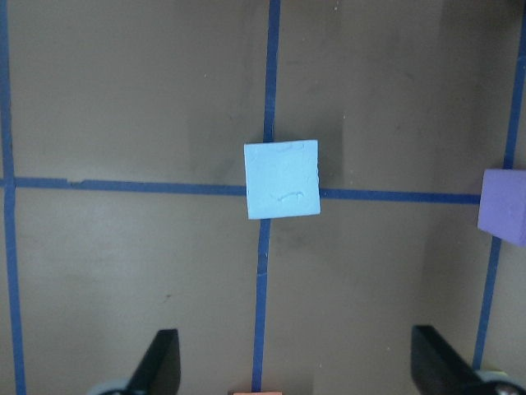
the blue block at x=280, y=169 offset from the jaw tips along pointing direction - 16 cm.
